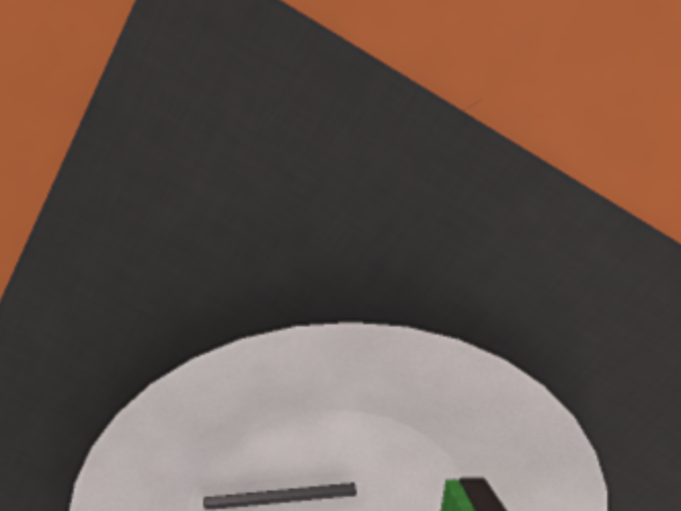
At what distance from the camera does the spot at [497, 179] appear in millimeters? Maybe 157 millimetres.
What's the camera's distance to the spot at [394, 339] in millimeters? 153 millimetres from the camera.
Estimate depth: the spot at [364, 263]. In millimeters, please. It's about 160 millimetres away.
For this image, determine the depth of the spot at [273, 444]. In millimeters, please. I'd estimate 174 millimetres.
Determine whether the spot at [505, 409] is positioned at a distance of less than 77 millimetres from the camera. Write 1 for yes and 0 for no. 0
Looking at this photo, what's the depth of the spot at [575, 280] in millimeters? Depth: 172 millimetres.
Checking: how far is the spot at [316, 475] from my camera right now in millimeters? The spot at [316, 475] sits about 180 millimetres away.
